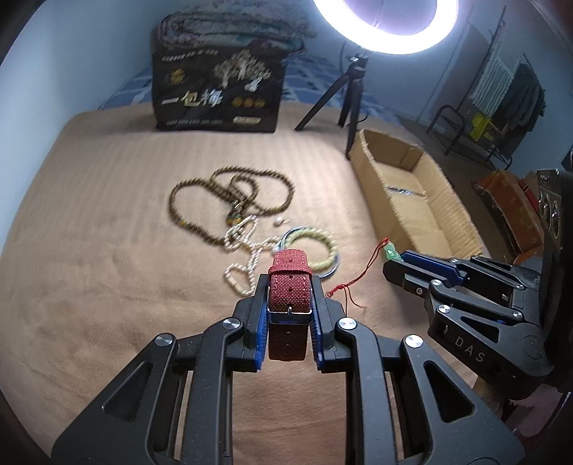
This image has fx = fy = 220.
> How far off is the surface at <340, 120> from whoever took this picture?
18.3 inches.
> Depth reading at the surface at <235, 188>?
11.3 inches.
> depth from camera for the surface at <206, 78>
11.7 inches.
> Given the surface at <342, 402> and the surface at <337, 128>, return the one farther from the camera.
The surface at <337, 128>.
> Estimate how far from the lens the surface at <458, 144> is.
67.2 inches.
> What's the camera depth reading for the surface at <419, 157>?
15.3 inches.
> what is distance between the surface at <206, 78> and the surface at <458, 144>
98.3 inches.
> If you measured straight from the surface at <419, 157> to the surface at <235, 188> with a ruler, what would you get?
14.7 inches.
